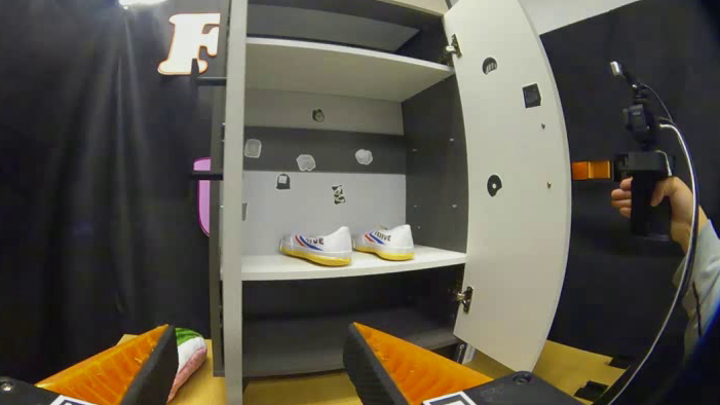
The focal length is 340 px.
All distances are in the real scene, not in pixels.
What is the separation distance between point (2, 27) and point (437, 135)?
0.95m

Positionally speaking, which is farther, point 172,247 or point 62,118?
point 172,247

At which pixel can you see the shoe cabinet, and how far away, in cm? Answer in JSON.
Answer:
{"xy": [340, 150], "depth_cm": 82.8}

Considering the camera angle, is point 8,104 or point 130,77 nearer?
point 8,104

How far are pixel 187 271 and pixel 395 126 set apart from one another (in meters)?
0.78

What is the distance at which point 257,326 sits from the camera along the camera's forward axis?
0.62m

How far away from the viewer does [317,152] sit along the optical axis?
2.629ft

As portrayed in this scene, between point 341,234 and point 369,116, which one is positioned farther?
point 369,116

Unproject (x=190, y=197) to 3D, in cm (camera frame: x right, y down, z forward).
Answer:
(-49.9, -1.2, 88.0)

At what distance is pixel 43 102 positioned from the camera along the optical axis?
41.5 centimetres

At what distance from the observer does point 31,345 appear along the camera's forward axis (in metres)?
0.35

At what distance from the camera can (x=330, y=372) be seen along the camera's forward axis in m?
0.64

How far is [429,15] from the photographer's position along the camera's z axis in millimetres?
661

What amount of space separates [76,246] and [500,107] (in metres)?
1.01

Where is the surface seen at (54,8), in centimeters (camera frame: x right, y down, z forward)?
(-61.9, -50.1, 35.5)

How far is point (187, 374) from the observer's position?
1.612 ft

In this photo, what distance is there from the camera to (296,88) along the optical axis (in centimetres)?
76.0

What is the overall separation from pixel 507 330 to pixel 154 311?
0.95m
